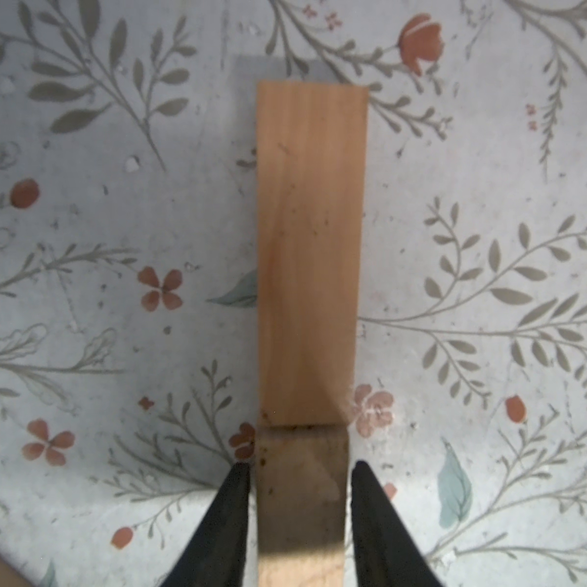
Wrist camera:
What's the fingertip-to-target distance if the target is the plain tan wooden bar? It's 1.1 cm.
